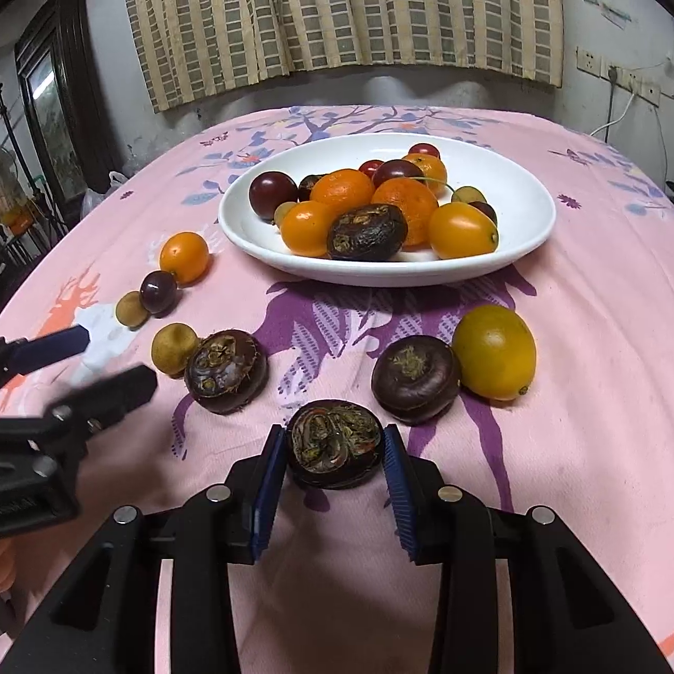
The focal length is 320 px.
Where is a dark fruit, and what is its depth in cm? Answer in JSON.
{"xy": [415, 380], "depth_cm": 11.7}
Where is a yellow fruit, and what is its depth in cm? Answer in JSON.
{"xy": [493, 342], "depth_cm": 11.4}
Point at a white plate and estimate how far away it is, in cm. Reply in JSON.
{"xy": [521, 202], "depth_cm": 20.1}
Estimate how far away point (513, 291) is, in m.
0.167
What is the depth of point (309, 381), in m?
0.149
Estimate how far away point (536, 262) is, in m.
0.177
